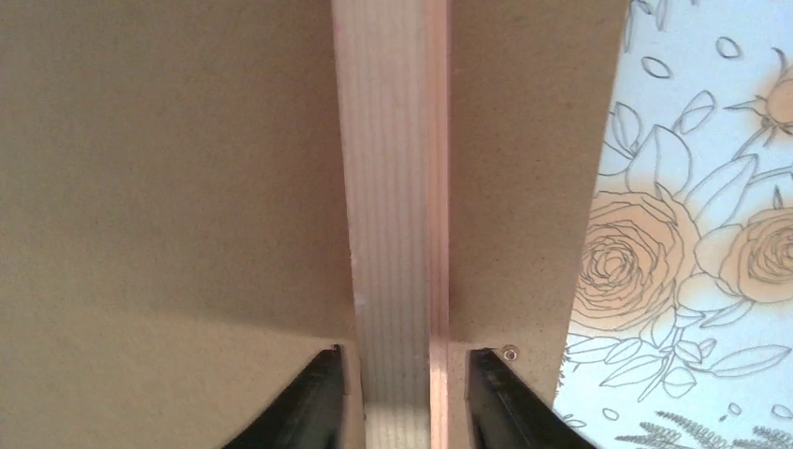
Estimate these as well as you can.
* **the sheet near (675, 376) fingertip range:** 3 inches
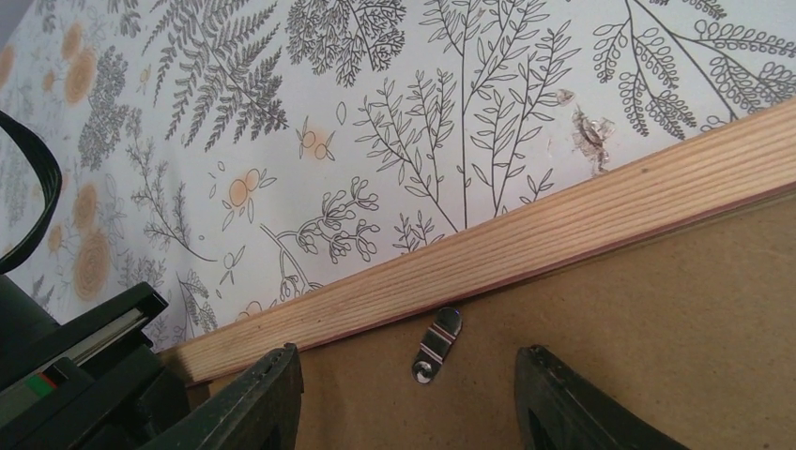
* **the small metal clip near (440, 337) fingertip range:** 1 inch
